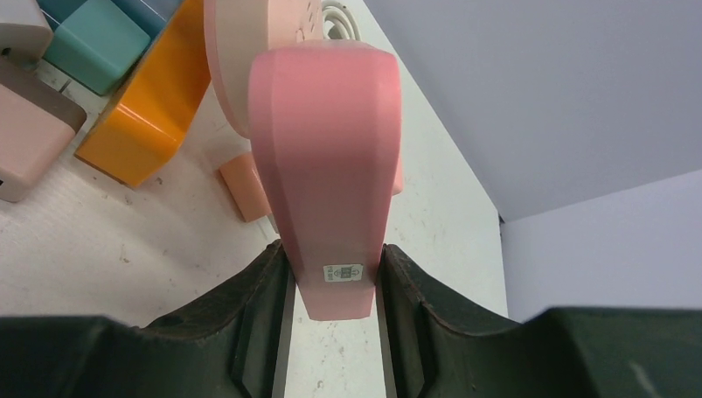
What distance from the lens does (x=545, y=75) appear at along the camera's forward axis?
2.092 feet

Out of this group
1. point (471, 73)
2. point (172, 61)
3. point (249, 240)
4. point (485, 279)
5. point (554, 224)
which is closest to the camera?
point (172, 61)

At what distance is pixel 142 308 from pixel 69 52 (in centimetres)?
13.0

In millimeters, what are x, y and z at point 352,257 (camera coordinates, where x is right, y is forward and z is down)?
(0, 114, 18)

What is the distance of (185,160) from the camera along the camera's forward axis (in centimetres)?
23.4

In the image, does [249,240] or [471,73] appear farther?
[471,73]

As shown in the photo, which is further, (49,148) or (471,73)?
(471,73)

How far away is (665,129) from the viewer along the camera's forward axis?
65.0 cm

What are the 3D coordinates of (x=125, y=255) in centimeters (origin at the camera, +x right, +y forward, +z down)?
(-11.3, 18.7, 2.9)

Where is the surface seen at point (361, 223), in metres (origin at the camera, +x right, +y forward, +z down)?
(0.003, 0.097, 0.006)

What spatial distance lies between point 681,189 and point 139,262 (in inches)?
34.07

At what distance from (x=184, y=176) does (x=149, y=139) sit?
6.2 cm

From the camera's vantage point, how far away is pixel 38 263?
15.7 cm

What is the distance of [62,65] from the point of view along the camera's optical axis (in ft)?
0.605

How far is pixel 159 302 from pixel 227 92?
11.4cm

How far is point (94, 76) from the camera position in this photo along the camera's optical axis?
0.189 meters

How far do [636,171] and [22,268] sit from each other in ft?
2.910

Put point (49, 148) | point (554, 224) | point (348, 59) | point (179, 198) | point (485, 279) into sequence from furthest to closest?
point (554, 224)
point (485, 279)
point (179, 198)
point (49, 148)
point (348, 59)

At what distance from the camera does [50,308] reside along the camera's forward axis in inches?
6.12

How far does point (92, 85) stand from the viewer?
19.4 cm

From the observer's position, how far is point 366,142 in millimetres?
73

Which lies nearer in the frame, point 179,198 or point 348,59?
point 348,59

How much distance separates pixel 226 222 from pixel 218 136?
0.203ft
